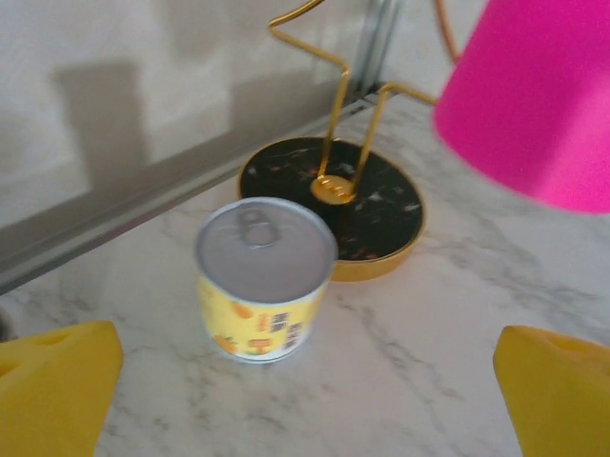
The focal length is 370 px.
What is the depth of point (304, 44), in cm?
39.6
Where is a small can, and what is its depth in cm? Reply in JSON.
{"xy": [265, 278], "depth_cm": 17.9}
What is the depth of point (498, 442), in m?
0.204
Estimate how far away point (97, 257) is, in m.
0.251
